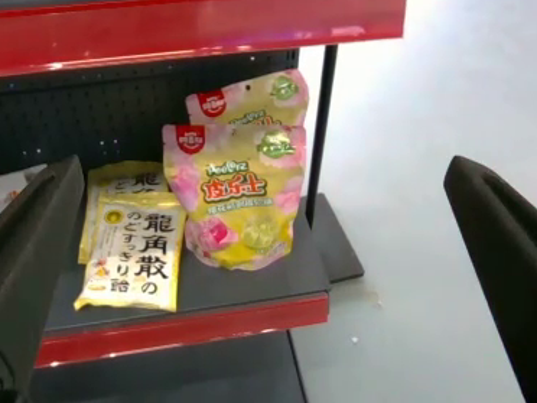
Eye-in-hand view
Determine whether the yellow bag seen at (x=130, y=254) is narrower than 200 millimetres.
Yes
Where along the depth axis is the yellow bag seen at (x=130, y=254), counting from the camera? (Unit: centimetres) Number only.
65
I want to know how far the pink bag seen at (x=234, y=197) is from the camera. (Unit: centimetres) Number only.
60
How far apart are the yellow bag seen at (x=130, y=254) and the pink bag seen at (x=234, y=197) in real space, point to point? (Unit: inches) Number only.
7
